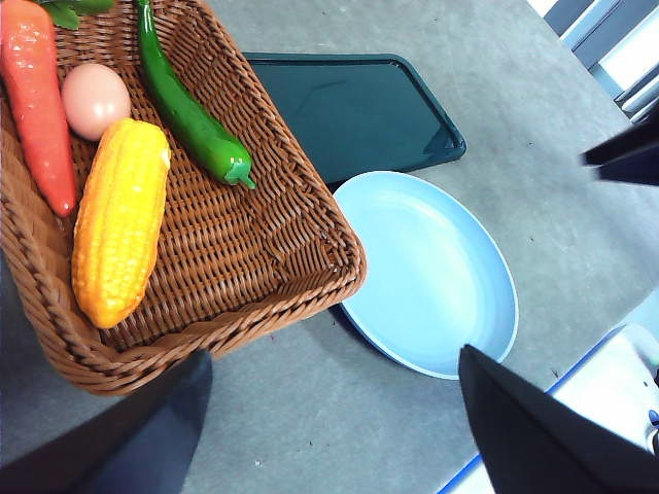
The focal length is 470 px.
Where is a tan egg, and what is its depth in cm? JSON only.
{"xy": [96, 100], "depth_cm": 30.8}
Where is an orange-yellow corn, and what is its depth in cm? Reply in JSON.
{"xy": [118, 221], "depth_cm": 26.6}
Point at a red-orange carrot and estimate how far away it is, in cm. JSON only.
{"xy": [36, 98], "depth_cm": 28.7}
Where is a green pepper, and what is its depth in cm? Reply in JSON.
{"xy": [191, 118], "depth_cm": 35.1}
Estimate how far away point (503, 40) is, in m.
0.797
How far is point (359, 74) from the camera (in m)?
0.547
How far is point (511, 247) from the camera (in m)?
0.514
